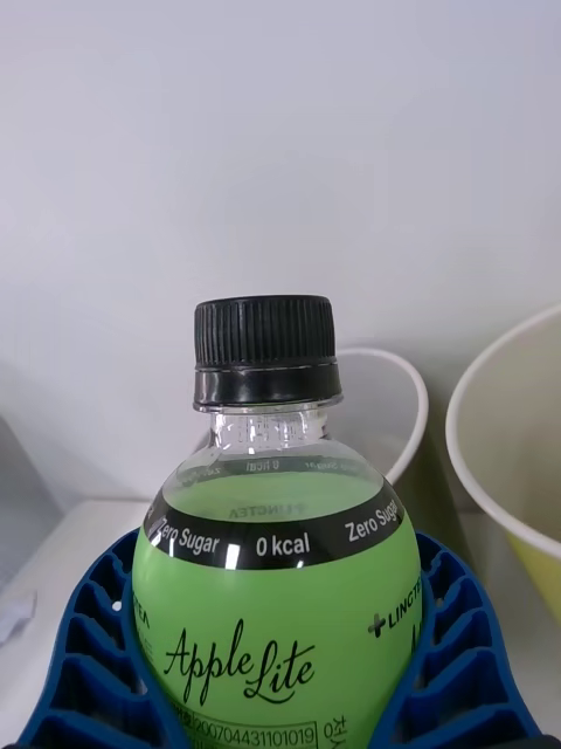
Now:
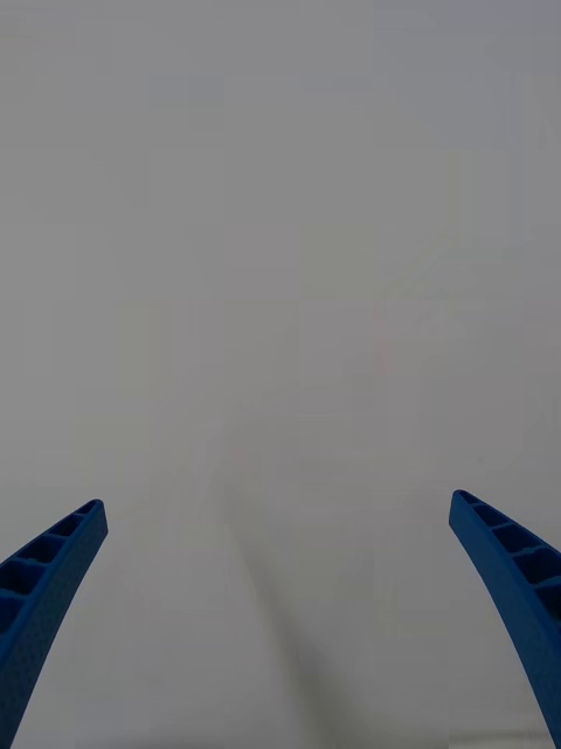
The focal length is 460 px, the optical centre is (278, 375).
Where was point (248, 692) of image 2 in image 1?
[435, 305]
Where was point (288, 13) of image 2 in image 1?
out of view
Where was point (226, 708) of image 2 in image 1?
[416, 321]
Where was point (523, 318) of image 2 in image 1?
out of view
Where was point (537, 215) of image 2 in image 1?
out of view
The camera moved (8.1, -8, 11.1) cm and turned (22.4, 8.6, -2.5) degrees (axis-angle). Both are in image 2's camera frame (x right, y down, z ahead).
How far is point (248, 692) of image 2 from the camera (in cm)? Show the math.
Same point in image 1: (435, 305)
Lens distortion: small
Corrected for the turn = (435, 305) rotated by (-22.4, -8.6, 2.5) degrees = (362, 492)
Disparity in y = 492 - 692 = -200 px
Pixels from centre = 492 - 375 = 117 px
Depth = (focal length × move down - pixels from centre × move ahead) / disparity = (460 × (-8) - 117 × 11.1) / (-200) = (-3680 - 1298.7) / (-200) = -4978.7 / (-200) = 24.9 cm
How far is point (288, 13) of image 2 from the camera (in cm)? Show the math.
Same point in image 1: out of view, so can't triangulate
Estimated depth ≈ 28.6 cm
